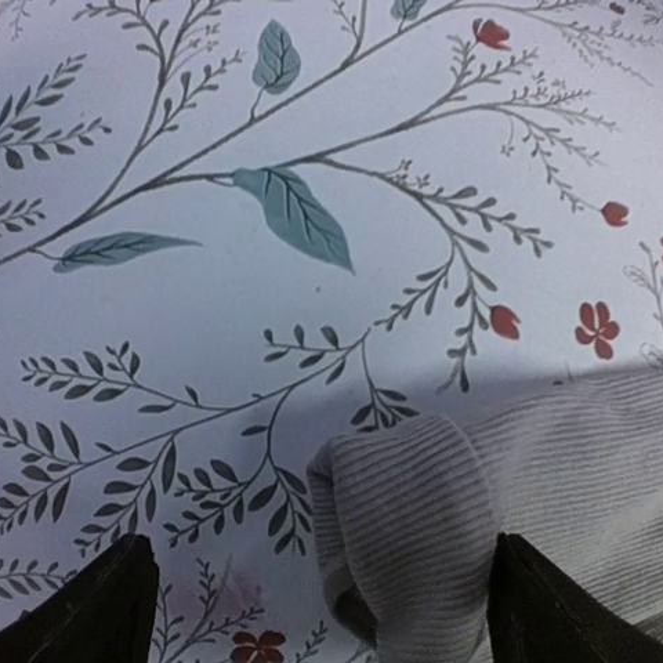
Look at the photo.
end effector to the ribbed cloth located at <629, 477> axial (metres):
0.010
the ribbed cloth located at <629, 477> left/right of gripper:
right
